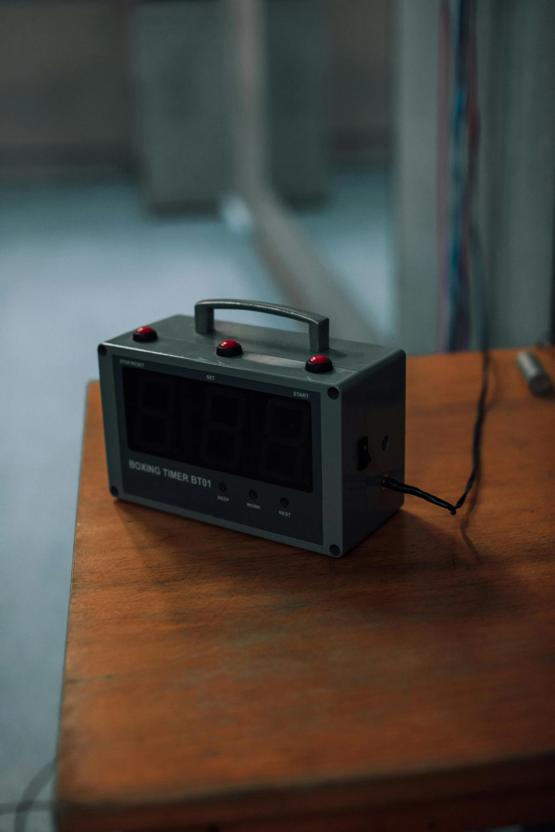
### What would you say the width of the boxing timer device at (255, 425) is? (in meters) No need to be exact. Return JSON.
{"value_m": 0.24}

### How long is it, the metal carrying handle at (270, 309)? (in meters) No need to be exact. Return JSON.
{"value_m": 0.11}

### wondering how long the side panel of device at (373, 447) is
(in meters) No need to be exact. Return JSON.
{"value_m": 0.14}

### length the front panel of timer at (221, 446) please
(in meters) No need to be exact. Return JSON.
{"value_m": 0.18}

